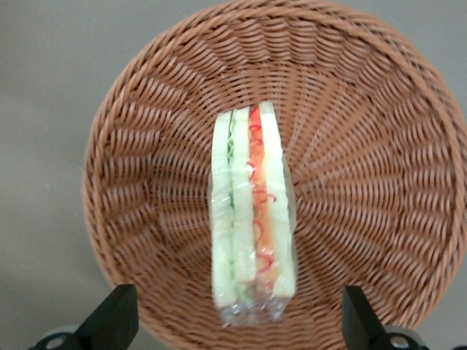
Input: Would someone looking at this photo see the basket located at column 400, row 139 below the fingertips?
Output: no
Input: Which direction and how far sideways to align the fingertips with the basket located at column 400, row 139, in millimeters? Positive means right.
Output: +122
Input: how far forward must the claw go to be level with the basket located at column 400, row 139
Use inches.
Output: 5.3
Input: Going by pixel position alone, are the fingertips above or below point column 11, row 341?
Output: above
